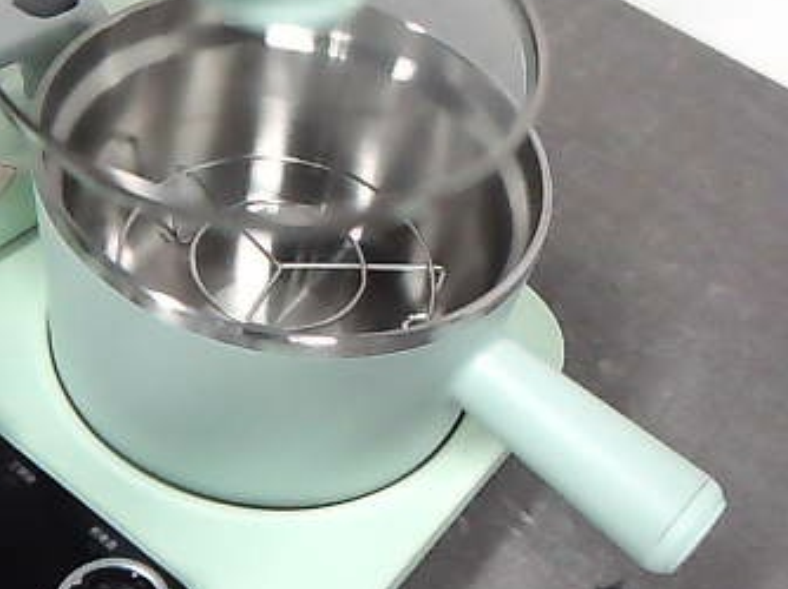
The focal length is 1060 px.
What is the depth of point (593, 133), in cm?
58.7
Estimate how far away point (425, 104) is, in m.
0.36
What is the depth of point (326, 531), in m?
0.34
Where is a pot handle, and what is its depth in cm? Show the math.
Pixel: (649, 500)
Opposite edges: (482, 349), (699, 542)
Span in pixels = √((699 - 482)² + (542 - 349)²) = 290 px
True span ≈ 8.0 cm
Distance from the camera = focal length × true span / span in pixels = 1060 × 8.0 / 290 = 29.2 cm
